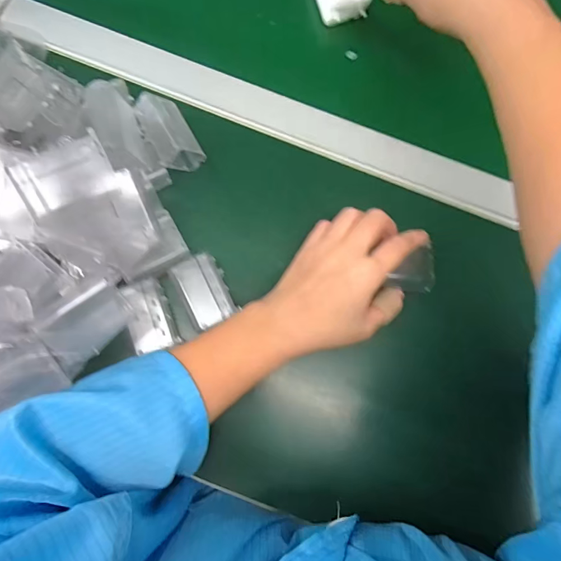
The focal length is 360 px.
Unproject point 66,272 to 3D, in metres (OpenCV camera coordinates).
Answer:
(-0.147, -0.005, 0.234)

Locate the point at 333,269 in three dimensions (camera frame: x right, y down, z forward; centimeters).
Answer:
(3.7, -0.7, 27.5)

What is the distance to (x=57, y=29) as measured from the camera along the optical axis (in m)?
0.331

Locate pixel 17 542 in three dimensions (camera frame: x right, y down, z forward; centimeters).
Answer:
(-11.6, 11.6, 13.8)

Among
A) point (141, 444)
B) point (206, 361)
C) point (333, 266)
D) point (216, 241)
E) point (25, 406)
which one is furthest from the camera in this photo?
point (216, 241)

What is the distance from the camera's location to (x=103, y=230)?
0.810ft

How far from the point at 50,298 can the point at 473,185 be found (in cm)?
35.7

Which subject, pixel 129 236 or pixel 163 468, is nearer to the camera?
pixel 163 468

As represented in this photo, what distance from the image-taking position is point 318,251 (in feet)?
0.957

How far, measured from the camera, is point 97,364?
0.247 meters

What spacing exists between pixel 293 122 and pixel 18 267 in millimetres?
258

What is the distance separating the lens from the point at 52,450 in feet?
0.629

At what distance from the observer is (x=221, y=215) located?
0.331 metres

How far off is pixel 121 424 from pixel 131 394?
0.019m

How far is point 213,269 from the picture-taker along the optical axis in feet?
0.950

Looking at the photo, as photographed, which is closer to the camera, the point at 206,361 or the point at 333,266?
the point at 206,361

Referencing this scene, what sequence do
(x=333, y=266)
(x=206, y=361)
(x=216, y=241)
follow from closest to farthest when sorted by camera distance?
(x=206, y=361) < (x=333, y=266) < (x=216, y=241)

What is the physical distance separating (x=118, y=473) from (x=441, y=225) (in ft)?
1.105

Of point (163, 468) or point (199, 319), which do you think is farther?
point (199, 319)

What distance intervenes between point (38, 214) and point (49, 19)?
0.242m

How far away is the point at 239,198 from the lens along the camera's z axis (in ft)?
1.107

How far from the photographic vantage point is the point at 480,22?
10.19 inches

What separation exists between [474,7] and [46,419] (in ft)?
1.210
